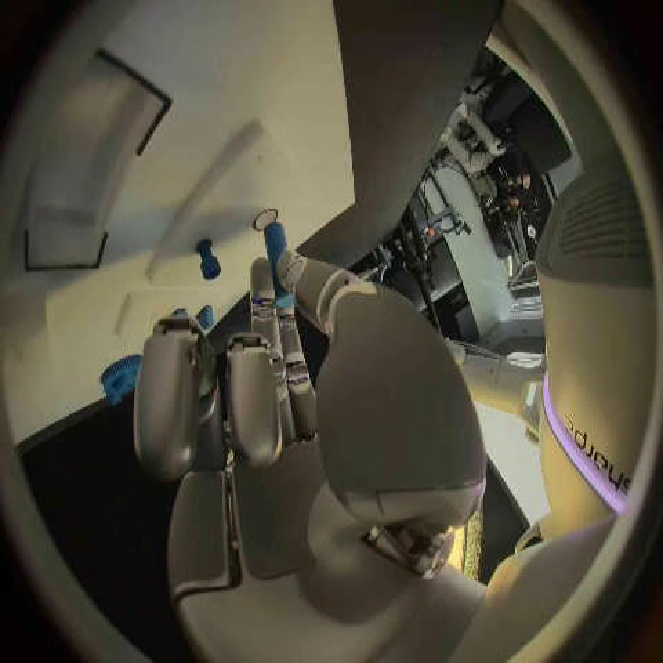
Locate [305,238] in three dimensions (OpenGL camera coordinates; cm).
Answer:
(-2.8, 9.5, -22.7)

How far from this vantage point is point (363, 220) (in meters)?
0.300

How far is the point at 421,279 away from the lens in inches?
21.71

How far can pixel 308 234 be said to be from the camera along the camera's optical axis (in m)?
0.220

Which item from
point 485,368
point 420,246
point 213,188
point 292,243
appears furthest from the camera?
point 420,246

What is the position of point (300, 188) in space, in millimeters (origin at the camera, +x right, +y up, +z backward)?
(-22, 94, -135)

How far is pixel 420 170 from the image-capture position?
229 millimetres

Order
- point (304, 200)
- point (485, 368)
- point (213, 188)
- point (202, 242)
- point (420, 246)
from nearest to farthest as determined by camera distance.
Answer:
1. point (213, 188)
2. point (202, 242)
3. point (304, 200)
4. point (485, 368)
5. point (420, 246)

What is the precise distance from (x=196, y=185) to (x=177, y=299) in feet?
0.331

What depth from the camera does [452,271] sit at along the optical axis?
1319 millimetres

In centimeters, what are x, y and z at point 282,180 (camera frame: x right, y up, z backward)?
(-3.2, 8.6, -11.3)

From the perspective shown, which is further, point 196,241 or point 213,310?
point 213,310

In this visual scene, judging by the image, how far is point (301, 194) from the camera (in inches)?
5.57

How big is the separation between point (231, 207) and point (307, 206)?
0.276 ft

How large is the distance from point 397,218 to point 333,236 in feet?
0.808

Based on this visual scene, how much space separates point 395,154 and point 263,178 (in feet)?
0.506

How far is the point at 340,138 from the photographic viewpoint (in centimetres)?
10.8

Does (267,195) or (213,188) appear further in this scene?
(267,195)

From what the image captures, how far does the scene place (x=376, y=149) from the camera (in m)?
0.142

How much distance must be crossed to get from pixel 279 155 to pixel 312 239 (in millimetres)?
153

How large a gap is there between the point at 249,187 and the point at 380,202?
239 mm

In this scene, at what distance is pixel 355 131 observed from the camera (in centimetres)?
10.9

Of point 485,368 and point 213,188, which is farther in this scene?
point 485,368
